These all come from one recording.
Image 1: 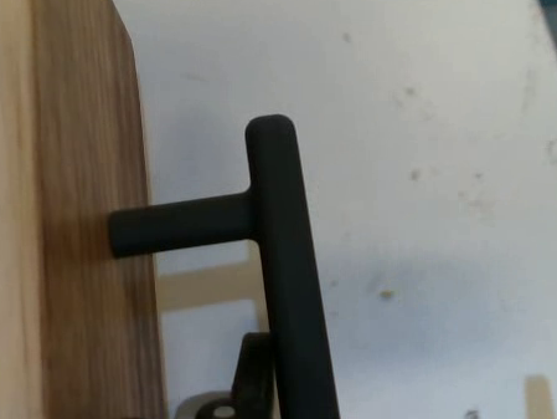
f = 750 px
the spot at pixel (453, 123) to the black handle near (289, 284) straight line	0.132 m
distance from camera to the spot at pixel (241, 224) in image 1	0.204 m
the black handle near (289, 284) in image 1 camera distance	0.186 m
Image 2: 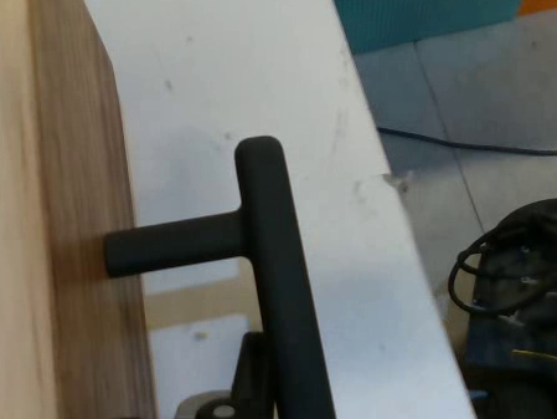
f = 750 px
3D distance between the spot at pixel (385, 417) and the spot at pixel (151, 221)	0.115 m
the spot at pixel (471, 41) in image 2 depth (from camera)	0.997 m
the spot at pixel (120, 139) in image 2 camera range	0.291 m
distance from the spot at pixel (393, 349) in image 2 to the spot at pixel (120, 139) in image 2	0.130 m
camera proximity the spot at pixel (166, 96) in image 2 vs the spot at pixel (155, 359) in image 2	The spot at pixel (155, 359) in image 2
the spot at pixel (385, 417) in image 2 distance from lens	0.261 m
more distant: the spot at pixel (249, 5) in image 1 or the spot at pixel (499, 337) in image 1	The spot at pixel (249, 5) in image 1
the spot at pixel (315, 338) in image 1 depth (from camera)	0.181 m
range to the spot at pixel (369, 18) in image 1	0.309 m
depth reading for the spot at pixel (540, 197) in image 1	0.274 m
